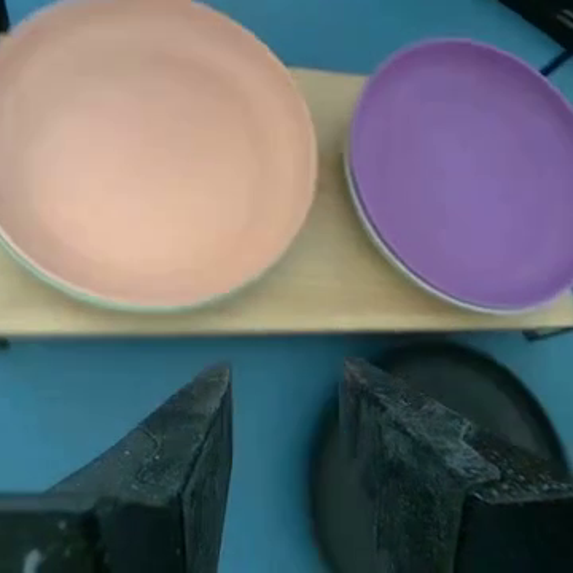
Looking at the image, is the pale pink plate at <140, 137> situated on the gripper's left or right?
Left

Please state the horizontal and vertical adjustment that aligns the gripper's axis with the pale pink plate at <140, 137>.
7.7 cm to the left / 3.6 cm up

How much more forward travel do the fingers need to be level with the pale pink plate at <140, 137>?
24.1 cm

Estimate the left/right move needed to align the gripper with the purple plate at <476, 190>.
15.7 cm to the right

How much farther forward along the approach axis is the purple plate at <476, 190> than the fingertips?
28.0 cm

